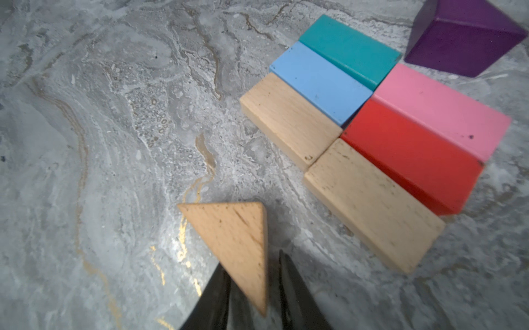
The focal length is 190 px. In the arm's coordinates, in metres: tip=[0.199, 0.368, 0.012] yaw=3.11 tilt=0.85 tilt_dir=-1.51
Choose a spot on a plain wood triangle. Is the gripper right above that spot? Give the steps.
Plain wood triangle: pixel (235, 242)
Spot straight below the gripper: (257, 266)
Gap right in the picture ≈ -0.008 m
Gap up in the picture ≈ 0.011 m
Picture right, in the arm's axes = (cos(yaw), sin(yaw)) = (cos(3.11), sin(3.11)) = (-1.000, 0.032)
Picture up, in the arm's axes = (-sin(yaw), cos(yaw)) = (-0.032, -1.000)
Move = gap right * picture right + gap up * picture up = -0.008 * (-1.000, 0.032) + 0.011 * (-0.032, -1.000) = (0.008, -0.011) m
New position = tip + move = (0.199, 0.368) + (0.008, -0.011) = (0.207, 0.357) m
Distance to move = sqrt(0.008^2 + (-0.011)^2) = 0.014 m
Lined up (within 0.02 m)? 0.014 < 0.02, so yes
